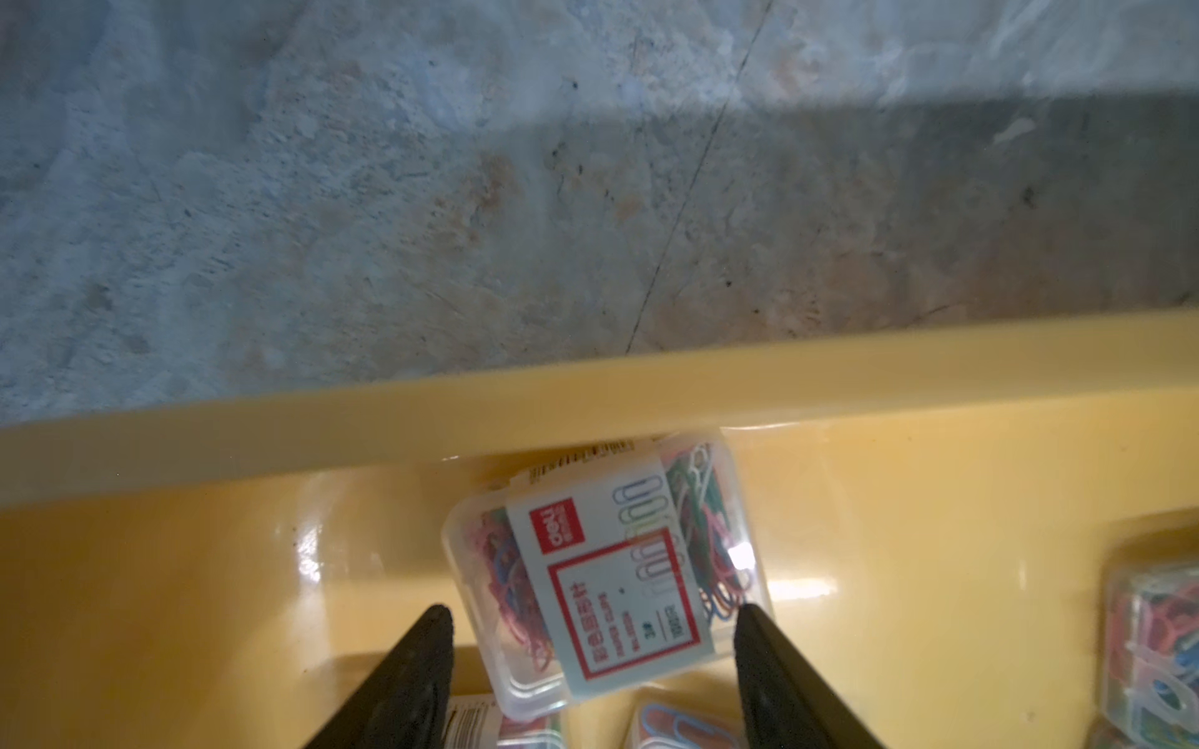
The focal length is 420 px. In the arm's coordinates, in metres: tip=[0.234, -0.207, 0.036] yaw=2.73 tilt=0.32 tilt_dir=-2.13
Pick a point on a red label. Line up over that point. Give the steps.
Red label: at (556, 518)
Going straight down, the gripper lands at: (592, 615)
Error right in the image ≈ -0.007 m
Error up in the image ≈ 0.022 m
Image right, in the arm's axes = (cos(yaw), sin(yaw)) = (cos(2.73), sin(2.73)) = (-0.916, 0.400)
Image up, in the arm's axes = (-sin(yaw), cos(yaw)) = (-0.400, -0.916)
Move = error right × image right + error up × image up = -0.007 × (-0.916, 0.400) + 0.022 × (-0.400, -0.916) = (-0.002, -0.023) m
Target = tip + move = (0.234, -0.207) + (-0.002, -0.023) = (0.232, -0.230) m
Length of the move = √((-0.002)² + (-0.023)²) = 0.023 m
Lined up to begin with (within 0.02 m)? 0.023 ≥ 0.02, so no
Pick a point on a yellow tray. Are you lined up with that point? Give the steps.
Yellow tray: at (955, 466)
Going straight down, the gripper lands at: (592, 615)
Error right in the image ≈ 0.106 m
Error up in the image ≈ 0.023 m
Image right, in the arm's axes = (cos(yaw), sin(yaw)) = (cos(2.73), sin(2.73)) = (-0.916, 0.400)
Image up, in the arm's axes = (-sin(yaw), cos(yaw)) = (-0.400, -0.916)
Move = error right × image right + error up × image up = 0.106 × (-0.916, 0.400) + 0.023 × (-0.400, -0.916) = (-0.106, 0.021) m
Target = tip + move = (0.234, -0.207) + (-0.106, 0.021) = (0.128, -0.186) m
Length of the move = √((-0.106)² + 0.021²) = 0.108 m
Lined up (within 0.02 m)? 0.108 ≥ 0.02, so no
